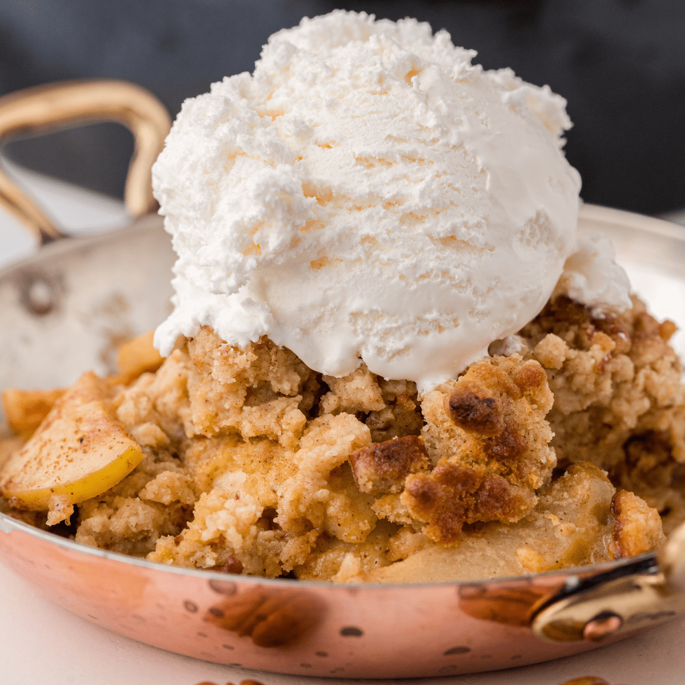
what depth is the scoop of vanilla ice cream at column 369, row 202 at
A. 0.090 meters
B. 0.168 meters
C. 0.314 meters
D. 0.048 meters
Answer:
B
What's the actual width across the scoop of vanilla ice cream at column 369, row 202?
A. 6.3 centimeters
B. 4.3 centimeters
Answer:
A
